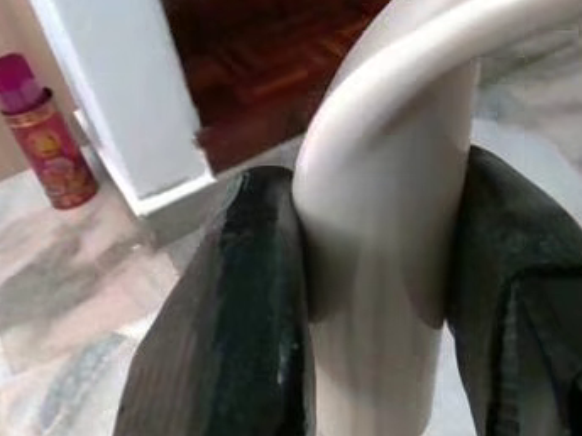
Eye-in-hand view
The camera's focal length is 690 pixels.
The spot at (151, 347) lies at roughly 66 millimetres from the camera.
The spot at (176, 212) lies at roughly 1186 millimetres from the camera.
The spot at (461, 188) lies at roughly 82 millimetres from the camera.
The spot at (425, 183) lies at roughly 75 millimetres from the camera.
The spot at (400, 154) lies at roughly 71 millimetres from the camera.
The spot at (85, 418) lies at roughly 982 millimetres from the camera.
